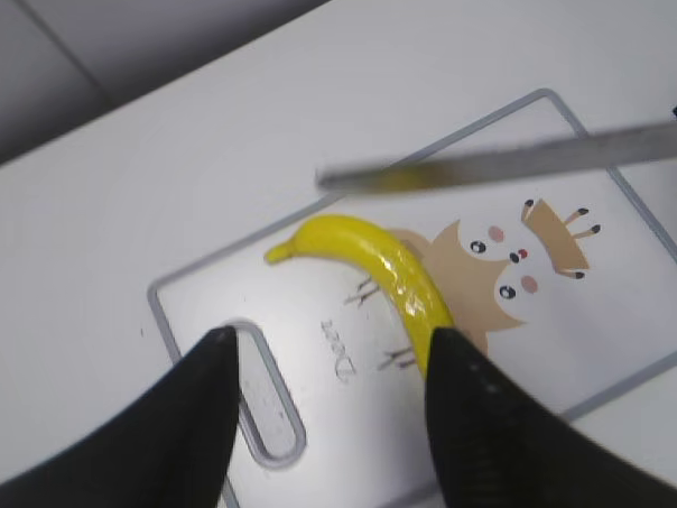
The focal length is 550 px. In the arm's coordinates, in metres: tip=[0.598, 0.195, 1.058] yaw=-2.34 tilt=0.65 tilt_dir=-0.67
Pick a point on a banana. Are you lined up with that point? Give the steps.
Banana: at (349, 239)
Where the gripper would land if lowered straight down: (352, 377)
Gap right in the picture: about -0.001 m
Gap up in the picture: about 0.093 m
Picture right, in the arm's axes = (cos(yaw), sin(yaw)) = (cos(-2.34), sin(-2.34)) = (-0.696, -0.718)
Picture up, in the arm's axes = (-sin(yaw), cos(yaw)) = (0.718, -0.696)
Move = gap right * picture right + gap up * picture up = -0.001 * (-0.696, -0.718) + 0.093 * (0.718, -0.696) = (0.067, -0.064) m
Goal = tip + move = (0.598, 0.195) + (0.067, -0.064) = (0.665, 0.131) m
Length of the move = sqrt(0.067^2 + (-0.064)^2) = 0.093 m
Lined up (within 0.02 m)? 0.093 >= 0.02, so no
